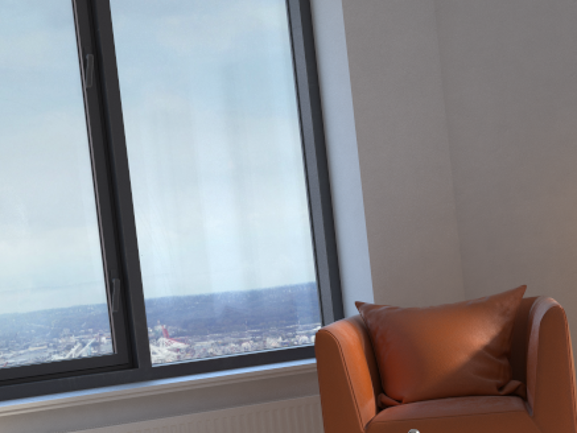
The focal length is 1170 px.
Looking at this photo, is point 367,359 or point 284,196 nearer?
point 367,359

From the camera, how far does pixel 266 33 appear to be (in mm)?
5583

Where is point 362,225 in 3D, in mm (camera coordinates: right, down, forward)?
(325, 40, 5205)

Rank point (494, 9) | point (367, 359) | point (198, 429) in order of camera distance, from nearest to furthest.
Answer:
1. point (367, 359)
2. point (198, 429)
3. point (494, 9)

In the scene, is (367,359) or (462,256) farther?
(462,256)

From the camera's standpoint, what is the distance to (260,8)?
558cm

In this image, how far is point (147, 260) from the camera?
17.3 feet

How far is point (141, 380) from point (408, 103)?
1706mm

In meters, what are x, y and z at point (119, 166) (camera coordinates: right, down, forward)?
(-0.74, -0.22, 5.15)

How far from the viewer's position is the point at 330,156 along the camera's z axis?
546cm

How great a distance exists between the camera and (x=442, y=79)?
5363 millimetres

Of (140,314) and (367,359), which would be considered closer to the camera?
(367,359)

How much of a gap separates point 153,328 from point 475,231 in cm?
151

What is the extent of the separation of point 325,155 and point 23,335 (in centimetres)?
162

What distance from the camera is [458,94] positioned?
17.5ft

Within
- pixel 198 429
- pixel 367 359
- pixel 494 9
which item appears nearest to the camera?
pixel 367 359

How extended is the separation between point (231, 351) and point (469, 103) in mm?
1550

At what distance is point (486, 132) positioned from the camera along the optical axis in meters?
5.28

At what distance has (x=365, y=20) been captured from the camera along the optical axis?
5253 millimetres

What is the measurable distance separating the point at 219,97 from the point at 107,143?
1.92 feet

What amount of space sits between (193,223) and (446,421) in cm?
180

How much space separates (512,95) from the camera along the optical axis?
206 inches

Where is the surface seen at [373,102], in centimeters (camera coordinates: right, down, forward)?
(37, -50, 523)
